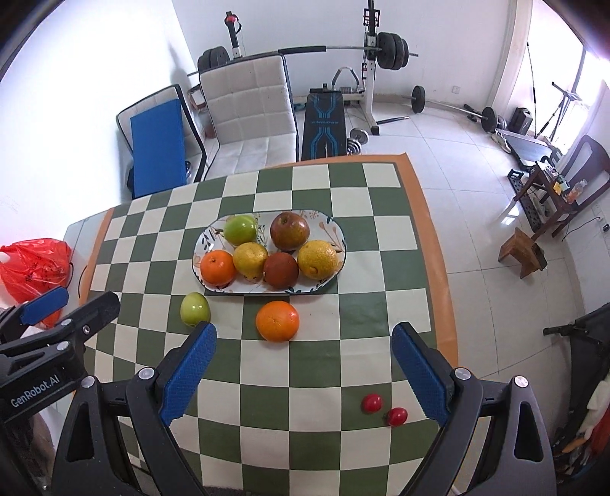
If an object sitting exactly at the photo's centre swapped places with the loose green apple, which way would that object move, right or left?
left

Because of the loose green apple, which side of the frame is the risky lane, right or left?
left

